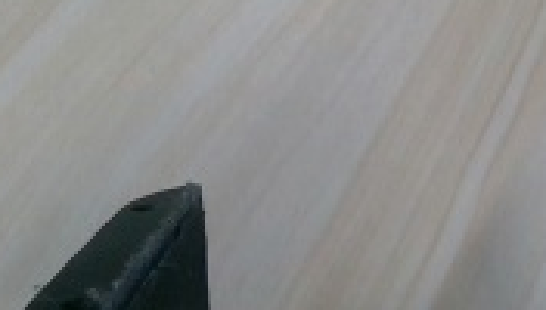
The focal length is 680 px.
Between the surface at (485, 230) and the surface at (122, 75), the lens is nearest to the surface at (485, 230).
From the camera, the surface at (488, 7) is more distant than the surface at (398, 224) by 2.4 cm.
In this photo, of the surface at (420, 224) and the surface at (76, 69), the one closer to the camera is the surface at (420, 224).
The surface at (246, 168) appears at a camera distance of 15.1 cm.
